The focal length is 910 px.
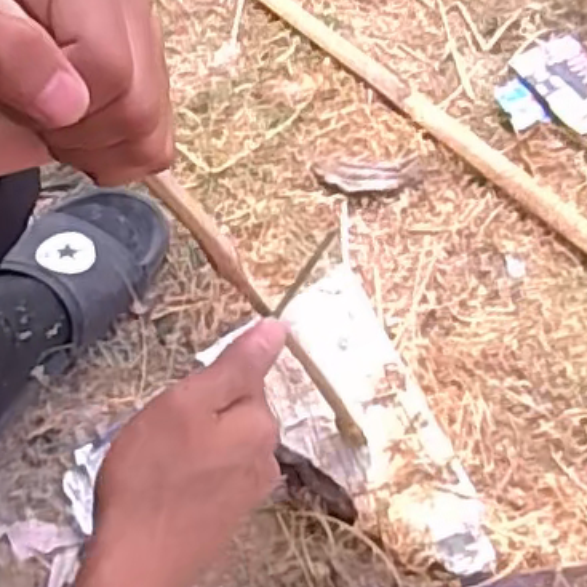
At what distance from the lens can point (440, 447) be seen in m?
0.662

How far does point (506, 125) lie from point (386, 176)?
0.130 m

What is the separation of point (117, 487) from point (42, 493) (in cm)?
34.2

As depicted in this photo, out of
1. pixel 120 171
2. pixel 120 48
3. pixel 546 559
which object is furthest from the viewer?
pixel 546 559

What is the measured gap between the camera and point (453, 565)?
671mm

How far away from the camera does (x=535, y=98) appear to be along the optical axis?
831 millimetres

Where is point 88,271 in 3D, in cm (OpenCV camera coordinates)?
(-15.5, -1.8, 68.4)

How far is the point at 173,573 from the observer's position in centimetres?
37.2

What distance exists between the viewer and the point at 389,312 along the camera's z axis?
0.754 m

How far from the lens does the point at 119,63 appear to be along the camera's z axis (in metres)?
0.249

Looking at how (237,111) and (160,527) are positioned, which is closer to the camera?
(160,527)

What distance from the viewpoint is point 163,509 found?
1.217 feet

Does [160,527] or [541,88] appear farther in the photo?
[541,88]

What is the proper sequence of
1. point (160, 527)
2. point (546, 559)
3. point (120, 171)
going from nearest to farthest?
point (120, 171)
point (160, 527)
point (546, 559)

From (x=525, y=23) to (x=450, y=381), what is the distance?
0.374m

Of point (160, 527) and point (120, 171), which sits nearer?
point (120, 171)

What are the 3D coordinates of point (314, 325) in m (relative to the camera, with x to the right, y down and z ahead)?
(0.015, 0.021, 0.676)

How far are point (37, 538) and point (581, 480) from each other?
0.412 meters

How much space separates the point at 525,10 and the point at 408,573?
53.6 cm

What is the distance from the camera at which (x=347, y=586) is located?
664mm

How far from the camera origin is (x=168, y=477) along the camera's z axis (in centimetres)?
37.4

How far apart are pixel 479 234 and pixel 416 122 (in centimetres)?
11.4

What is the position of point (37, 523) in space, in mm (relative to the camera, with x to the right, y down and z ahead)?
(-184, 162, 679)
